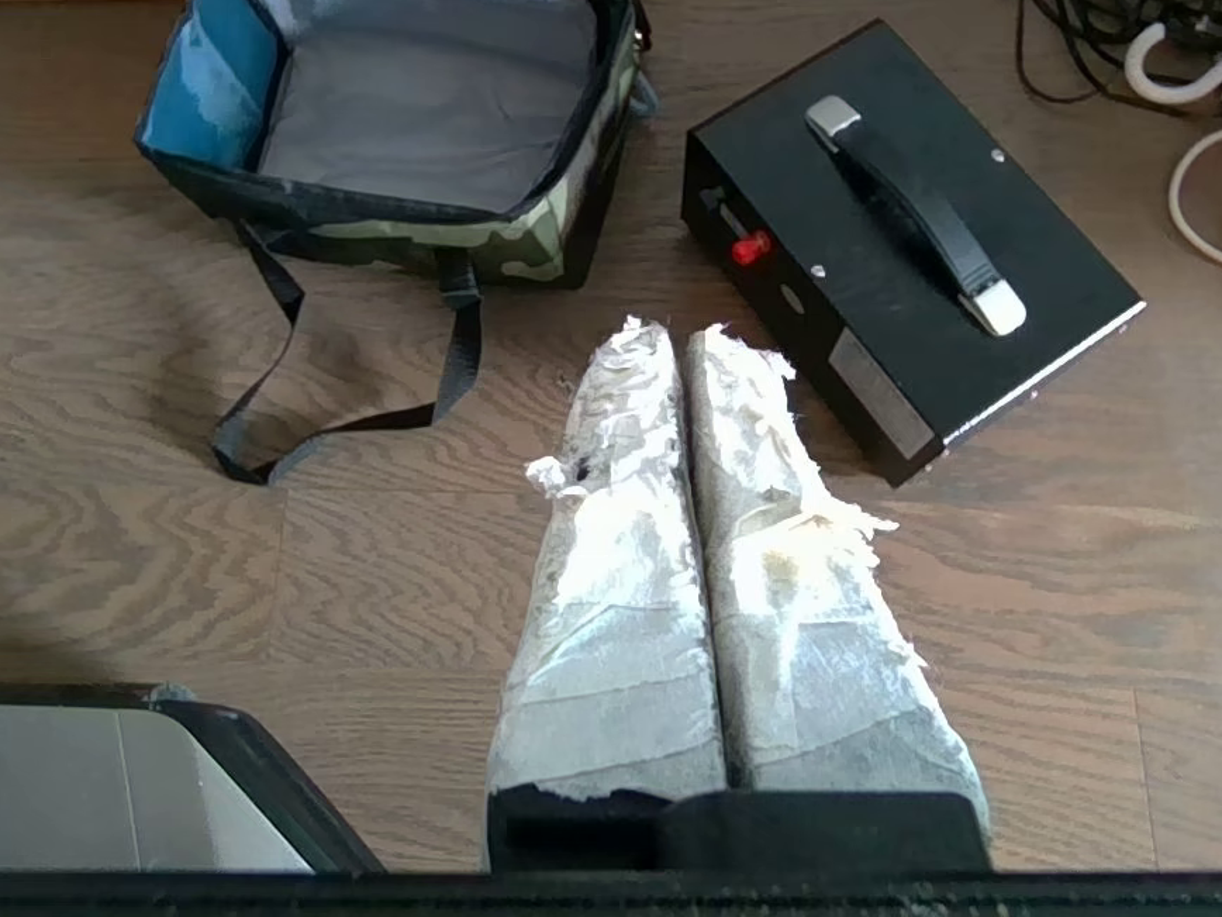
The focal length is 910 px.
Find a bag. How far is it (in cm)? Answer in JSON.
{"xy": [387, 116], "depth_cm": 79.0}
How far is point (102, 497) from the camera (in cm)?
71.0
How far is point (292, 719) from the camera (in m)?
0.66
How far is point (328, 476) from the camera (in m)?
0.71
